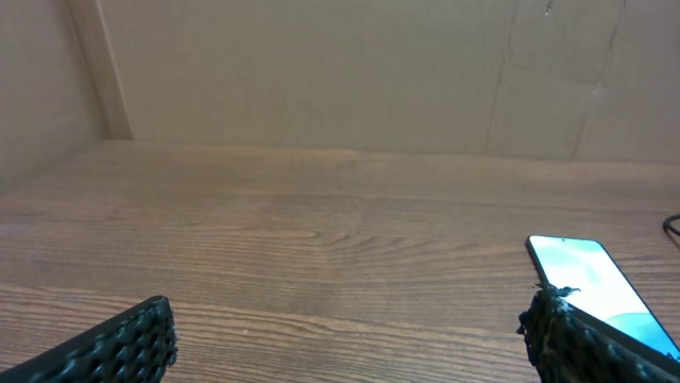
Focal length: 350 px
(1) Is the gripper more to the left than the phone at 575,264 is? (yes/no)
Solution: yes
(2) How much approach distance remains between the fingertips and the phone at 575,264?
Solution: about 20.8 cm
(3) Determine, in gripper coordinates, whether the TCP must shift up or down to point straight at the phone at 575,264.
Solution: down
